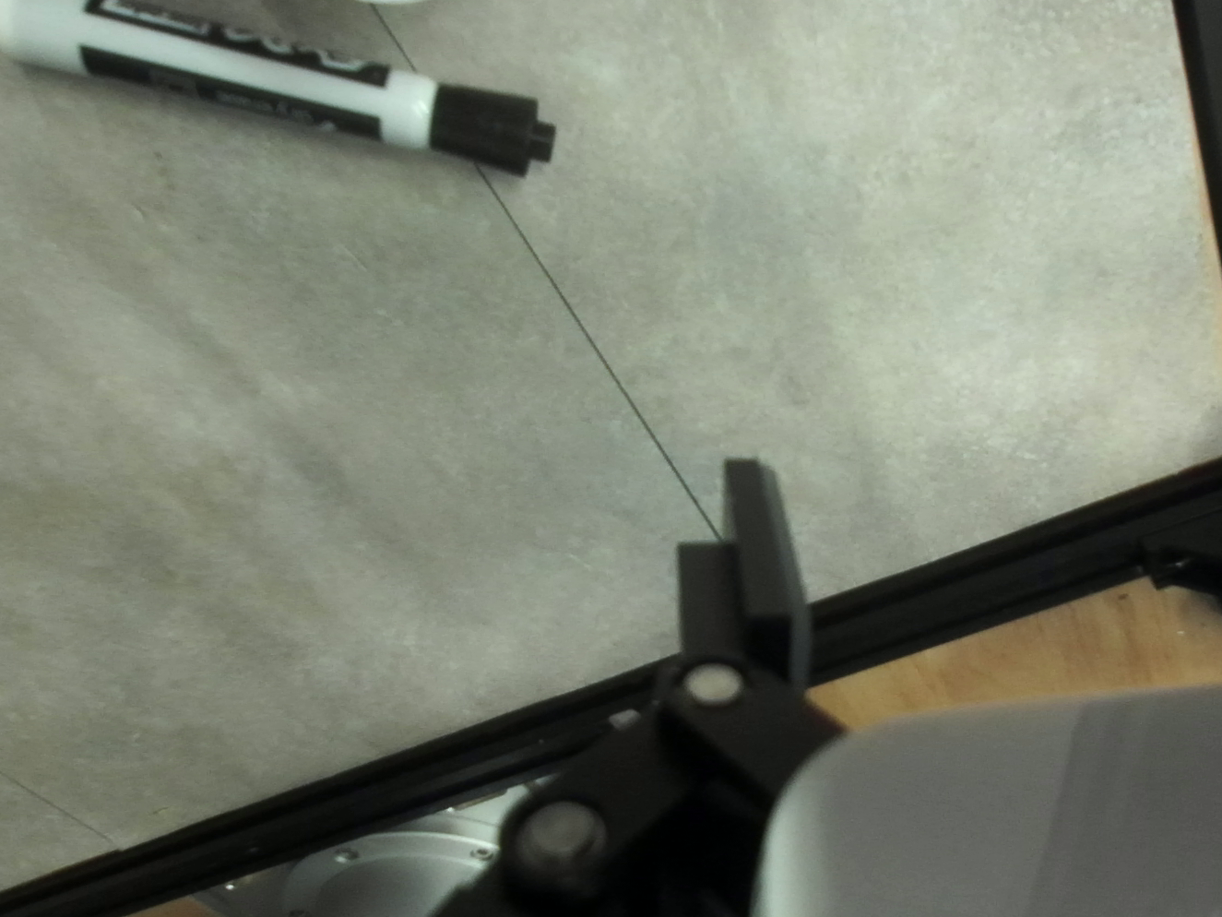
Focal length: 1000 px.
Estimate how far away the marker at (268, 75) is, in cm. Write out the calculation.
True span ~ 1.5 cm
Endpoints: (259, 113), (277, 40)
Span in the image = sqrt((277 - 259)**2 + (113 - 40)**2) = 75 px
Depth = focal length * true span / span in the image = 1000 * 1.5 / 75 = 20.0 cm
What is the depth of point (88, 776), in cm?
36.3
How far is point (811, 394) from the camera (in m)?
0.282
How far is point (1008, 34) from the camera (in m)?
0.227
